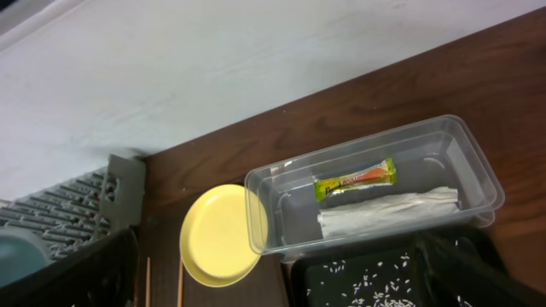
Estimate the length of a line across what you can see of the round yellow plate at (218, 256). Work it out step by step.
True size ~ 18.0 cm
Edges: (206, 192), (226, 284)
Apparent size = sqrt((226 - 206)**2 + (284 - 192)**2) = 94 px
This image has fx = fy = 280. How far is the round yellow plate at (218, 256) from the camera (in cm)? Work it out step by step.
Distance from the camera = focal length * true size / apparent size = 280 * 18.0 / 94 = 53.6 cm
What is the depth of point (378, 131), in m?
0.504
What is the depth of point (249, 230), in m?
0.405
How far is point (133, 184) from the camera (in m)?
0.646
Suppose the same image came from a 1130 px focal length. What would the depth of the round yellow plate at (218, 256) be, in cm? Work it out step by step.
Distance from the camera = focal length * true size / apparent size = 1130 * 18.0 / 94 = 216.4 cm
